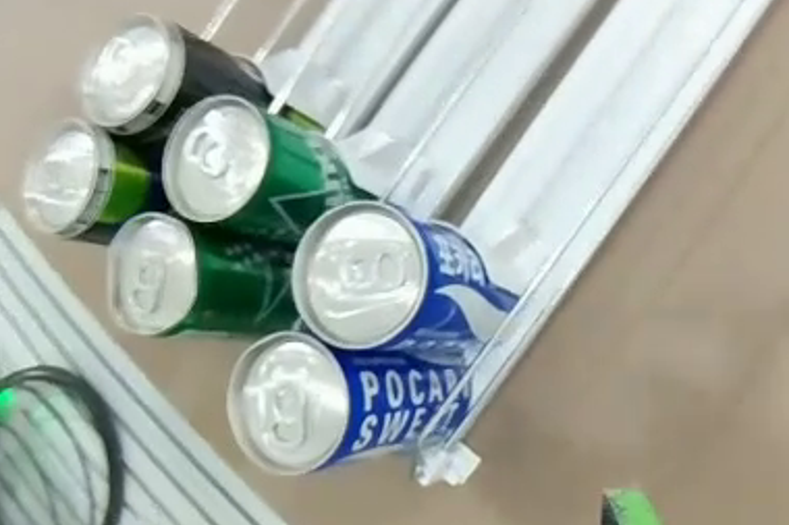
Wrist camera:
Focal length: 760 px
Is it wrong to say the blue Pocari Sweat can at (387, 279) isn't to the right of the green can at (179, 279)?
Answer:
Yes.
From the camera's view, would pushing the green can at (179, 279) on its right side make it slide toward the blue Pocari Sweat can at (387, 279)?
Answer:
No.
